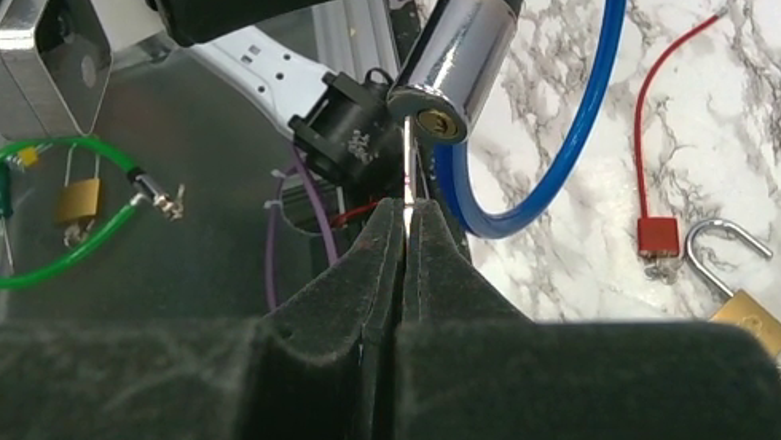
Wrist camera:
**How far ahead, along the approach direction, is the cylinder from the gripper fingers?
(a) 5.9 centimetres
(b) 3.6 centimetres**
(b)

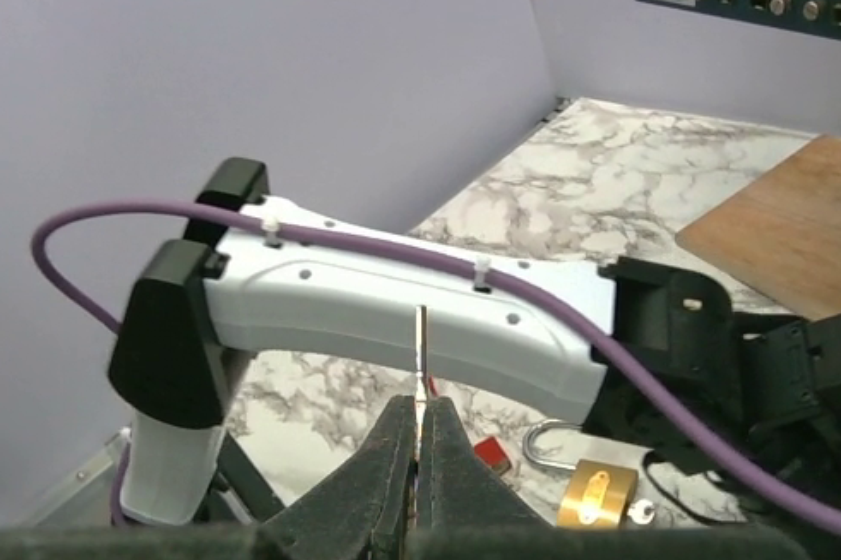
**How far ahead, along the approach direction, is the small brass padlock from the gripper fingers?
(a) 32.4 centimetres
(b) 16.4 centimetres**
(b)

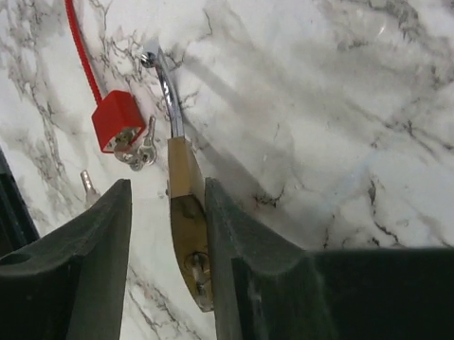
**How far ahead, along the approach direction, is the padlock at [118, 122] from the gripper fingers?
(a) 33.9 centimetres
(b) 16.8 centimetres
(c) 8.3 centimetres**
(c)

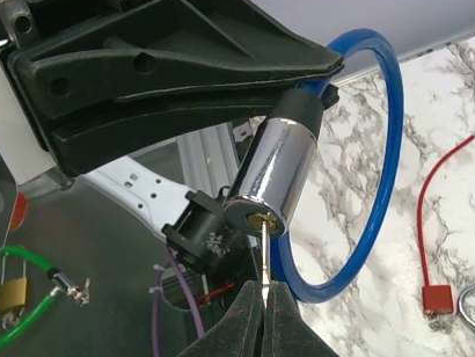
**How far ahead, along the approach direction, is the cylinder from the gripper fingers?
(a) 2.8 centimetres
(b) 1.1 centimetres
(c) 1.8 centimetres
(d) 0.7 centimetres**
(a)

